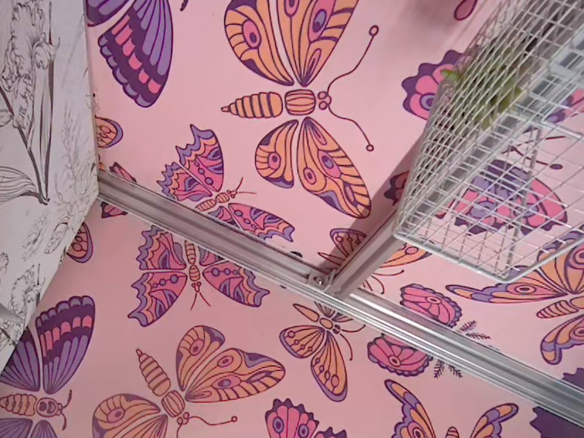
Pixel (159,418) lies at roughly 27.4 inches from the camera.
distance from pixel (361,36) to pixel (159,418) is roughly 20.2 inches
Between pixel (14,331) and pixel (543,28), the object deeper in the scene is pixel (14,331).
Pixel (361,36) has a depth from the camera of 20.2 inches.
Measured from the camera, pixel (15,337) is 25.0 inches away.
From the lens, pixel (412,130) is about 23.0 inches away.
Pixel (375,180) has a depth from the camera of 25.7 inches.
